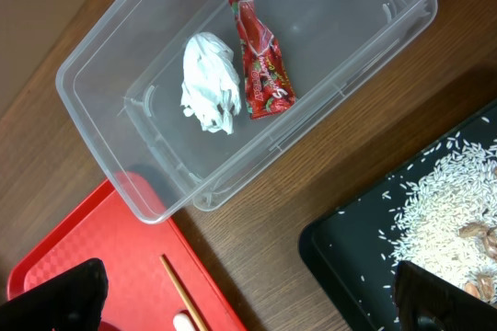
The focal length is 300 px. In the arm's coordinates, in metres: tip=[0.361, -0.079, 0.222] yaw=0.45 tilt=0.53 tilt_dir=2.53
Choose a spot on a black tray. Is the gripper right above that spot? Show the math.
Black tray: pixel (340, 245)
Where the gripper would land: (310, 203)
Error right in the image ≈ 0.031 m
Error up in the image ≈ -0.042 m
Image right, in the arm's axes = (cos(yaw), sin(yaw)) = (cos(0.45), sin(0.45)) = (0.900, 0.435)
Image up, in the arm's axes = (-sin(yaw), cos(yaw)) = (-0.435, 0.900)
Move = error right × image right + error up × image up = 0.031 × (0.900, 0.435) + (-0.042) × (-0.435, 0.900) = (0.046, -0.024) m
Goal = tip + move = (0.361, -0.079) + (0.046, -0.024) = (0.407, -0.103) m
Distance to move = √(0.046² + (-0.024)²) = 0.052 m
Lined up (within 0.02 m)? 0.052 ≥ 0.02, so no
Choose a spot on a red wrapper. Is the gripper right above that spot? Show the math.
Red wrapper: pixel (267, 85)
Where the gripper would land: (310, 203)
Error right in the image ≈ -0.041 m
Error up in the image ≈ 0.122 m
Image right, in the arm's axes = (cos(yaw), sin(yaw)) = (cos(0.45), sin(0.45)) = (0.900, 0.435)
Image up, in the arm's axes = (-sin(yaw), cos(yaw)) = (-0.435, 0.900)
Move = error right × image right + error up × image up = -0.041 × (0.900, 0.435) + 0.122 × (-0.435, 0.900) = (-0.090, 0.092) m
Goal = tip + move = (0.361, -0.079) + (-0.090, 0.092) = (0.271, 0.013) m
Distance to move = √((-0.090)² + 0.092²) = 0.129 m
Lined up (within 0.02 m)? 0.129 ≥ 0.02, so no
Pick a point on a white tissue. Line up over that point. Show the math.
White tissue: pixel (212, 81)
Where the gripper would land: (310, 203)
Error right in the image ≈ -0.100 m
Error up in the image ≈ 0.129 m
Image right, in the arm's axes = (cos(yaw), sin(yaw)) = (cos(0.45), sin(0.45)) = (0.900, 0.435)
Image up, in the arm's axes = (-sin(yaw), cos(yaw)) = (-0.435, 0.900)
Move = error right × image right + error up × image up = -0.100 × (0.900, 0.435) + 0.129 × (-0.435, 0.900) = (-0.146, 0.073) m
Goal = tip + move = (0.361, -0.079) + (-0.146, 0.073) = (0.215, -0.006) m
Distance to move = √((-0.146)² + 0.073²) = 0.163 m
Lined up before the move (within 0.02 m)? 0.163 ≥ 0.02, so no
